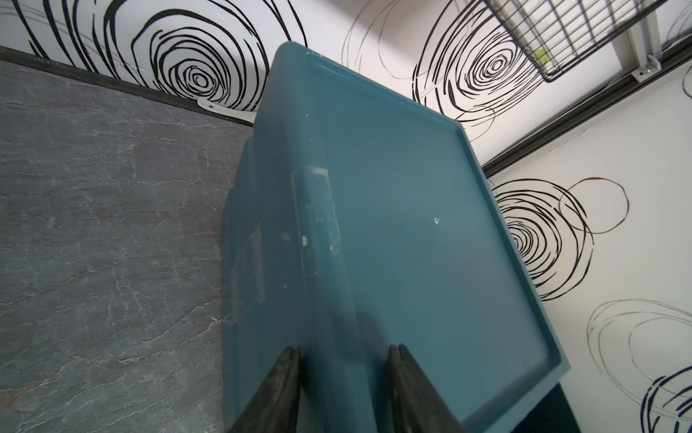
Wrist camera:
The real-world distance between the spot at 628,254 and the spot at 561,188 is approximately 18.2 centimeters.
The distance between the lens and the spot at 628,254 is 51.3 centimeters.
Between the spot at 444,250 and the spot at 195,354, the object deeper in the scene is the spot at 195,354.
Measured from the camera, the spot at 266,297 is 13.7 centimeters away.
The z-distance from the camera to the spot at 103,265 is 22.9 centimeters.
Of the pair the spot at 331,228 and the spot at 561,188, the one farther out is the spot at 561,188.
